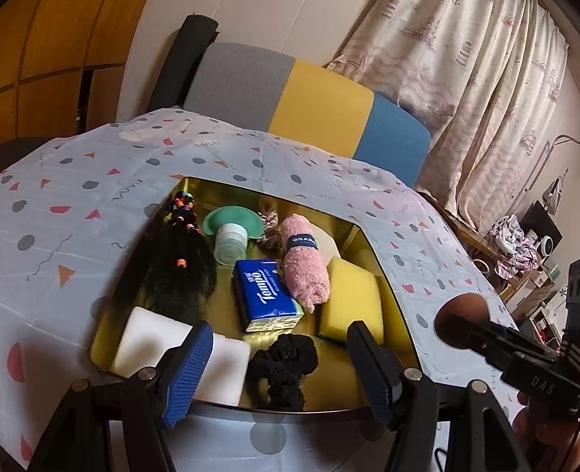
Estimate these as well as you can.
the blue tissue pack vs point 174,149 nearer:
The blue tissue pack.
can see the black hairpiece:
1.
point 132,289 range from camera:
7 in.
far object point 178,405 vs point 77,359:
Point 77,359.
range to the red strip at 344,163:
No red strip in view.
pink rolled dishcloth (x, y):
305,268
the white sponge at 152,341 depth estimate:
6 in.
